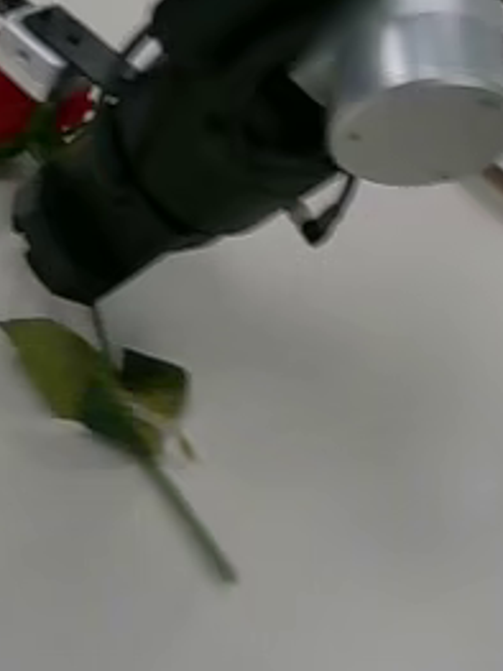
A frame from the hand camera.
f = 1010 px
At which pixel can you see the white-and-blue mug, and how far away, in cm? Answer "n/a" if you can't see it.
n/a
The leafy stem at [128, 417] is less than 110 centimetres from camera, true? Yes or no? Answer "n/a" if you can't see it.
Yes.
